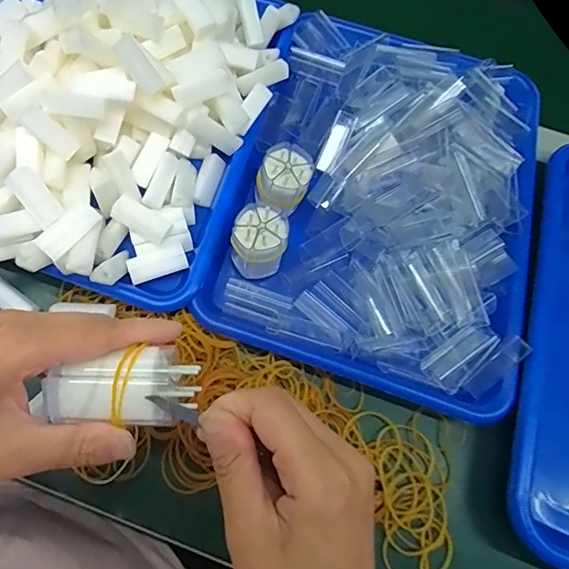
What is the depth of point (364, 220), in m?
0.36
